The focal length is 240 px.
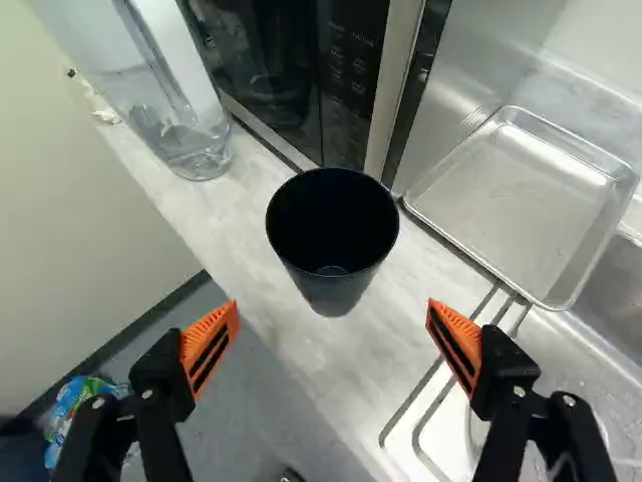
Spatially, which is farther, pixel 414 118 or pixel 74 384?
pixel 74 384

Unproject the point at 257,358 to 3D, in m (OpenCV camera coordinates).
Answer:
(-0.317, 0.461, 1.023)

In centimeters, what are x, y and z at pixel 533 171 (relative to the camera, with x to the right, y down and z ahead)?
(33.3, -13.2, 38.9)

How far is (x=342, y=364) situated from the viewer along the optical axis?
278 millimetres

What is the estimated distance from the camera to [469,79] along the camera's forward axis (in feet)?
0.759

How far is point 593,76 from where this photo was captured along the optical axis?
35.6 cm

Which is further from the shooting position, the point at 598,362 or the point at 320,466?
the point at 320,466

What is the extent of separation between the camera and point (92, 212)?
2.273 feet

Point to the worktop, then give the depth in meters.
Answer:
(285, 347), 0.288 meters

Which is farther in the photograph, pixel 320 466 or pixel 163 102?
pixel 320 466

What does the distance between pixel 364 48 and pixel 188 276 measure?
129.1cm

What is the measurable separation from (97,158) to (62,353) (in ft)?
2.755

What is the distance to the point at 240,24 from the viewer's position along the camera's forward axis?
237 millimetres

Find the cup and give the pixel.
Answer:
(330, 289)

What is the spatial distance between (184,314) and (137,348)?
0.756 feet

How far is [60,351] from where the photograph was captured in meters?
0.894

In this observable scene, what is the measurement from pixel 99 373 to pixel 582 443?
4.965 feet

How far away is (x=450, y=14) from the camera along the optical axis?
13.9 cm

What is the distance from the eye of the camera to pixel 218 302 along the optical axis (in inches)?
44.61
